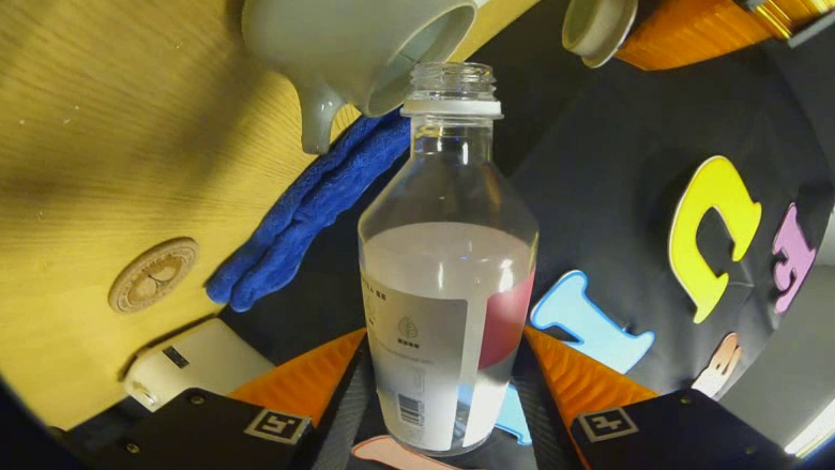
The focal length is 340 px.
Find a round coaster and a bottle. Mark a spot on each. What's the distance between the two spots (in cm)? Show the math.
Round coaster: pixel (161, 267), depth ≈ 18.1 cm
Bottle: pixel (445, 224), depth ≈ 8.6 cm
Gap across the image ≈ 21.8 cm
Depth gap = 18.1 - 8.6 = 9.5 cm
Total distance = √(gap across the image² + depth gap²) = √(21.8² + 9.5²) = 23.8 cm
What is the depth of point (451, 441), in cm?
10.3
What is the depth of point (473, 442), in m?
0.109
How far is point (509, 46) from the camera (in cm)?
50.2
